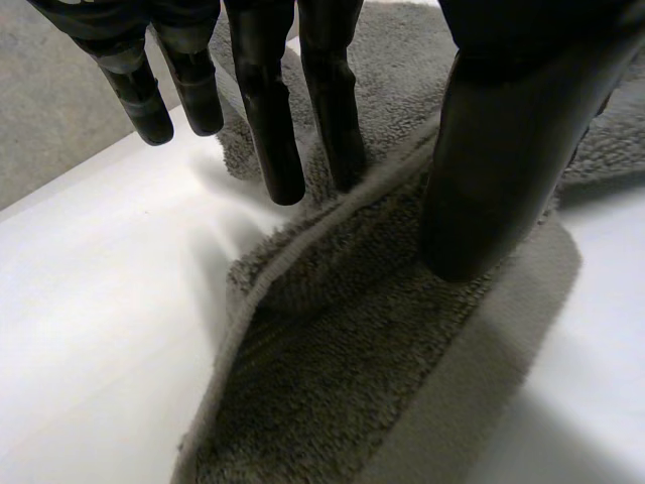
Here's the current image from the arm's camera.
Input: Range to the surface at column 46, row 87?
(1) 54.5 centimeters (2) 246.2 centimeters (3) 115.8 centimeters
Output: (1) 54.5 centimeters
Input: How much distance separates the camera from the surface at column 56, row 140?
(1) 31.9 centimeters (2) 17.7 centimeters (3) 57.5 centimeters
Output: (3) 57.5 centimeters
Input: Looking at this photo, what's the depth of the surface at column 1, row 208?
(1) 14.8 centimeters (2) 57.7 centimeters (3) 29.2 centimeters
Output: (2) 57.7 centimeters
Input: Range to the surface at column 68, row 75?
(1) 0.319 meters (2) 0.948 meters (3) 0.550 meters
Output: (3) 0.550 meters
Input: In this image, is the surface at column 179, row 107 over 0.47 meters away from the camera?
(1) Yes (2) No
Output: (1) Yes
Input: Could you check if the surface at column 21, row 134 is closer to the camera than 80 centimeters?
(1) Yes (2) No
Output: (1) Yes
